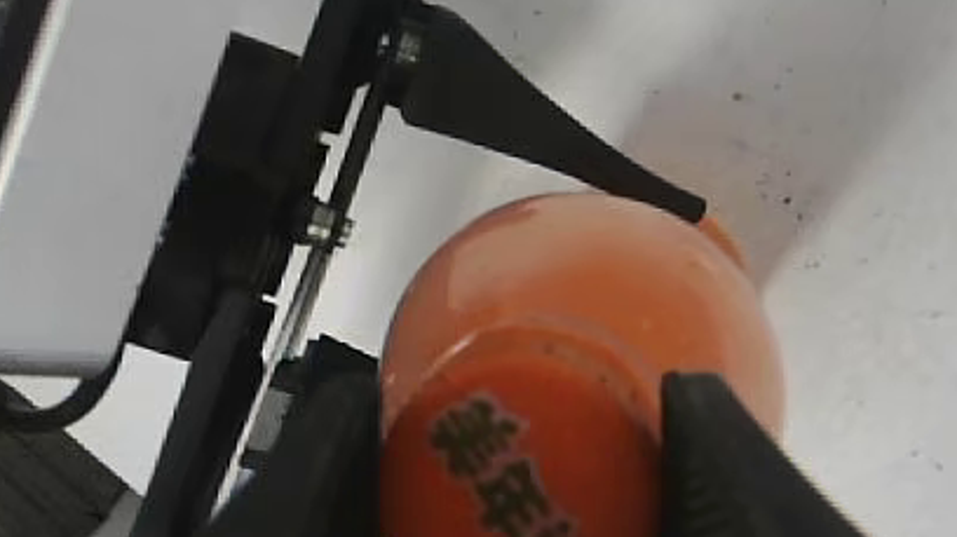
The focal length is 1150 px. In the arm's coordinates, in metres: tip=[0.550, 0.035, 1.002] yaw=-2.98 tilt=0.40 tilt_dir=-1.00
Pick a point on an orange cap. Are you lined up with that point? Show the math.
Orange cap: pixel (526, 502)
Spot straight below the gripper: (524, 468)
Offset right in the image ~ 0.001 m
Offset up in the image ~ -0.001 m
Image right, in the arm's axes = (cos(yaw), sin(yaw)) = (cos(-2.98), sin(-2.98)) = (-0.987, -0.161)
Image up, in the arm's axes = (-sin(yaw), cos(yaw)) = (0.161, -0.987)
Move = offset right * image right + offset up * image up = 0.001 * (-0.987, -0.161) + (-0.001) * (0.161, -0.987) = (-0.001, 0.001) m
Goal = tip + move = (0.550, 0.035) + (-0.001, 0.001) = (0.549, 0.036) m
Length of the move = sqrt((-0.001)**2 + 0.001**2) = 0.001 m
Lined up (within 0.02 m)? 0.001 < 0.02, so yes
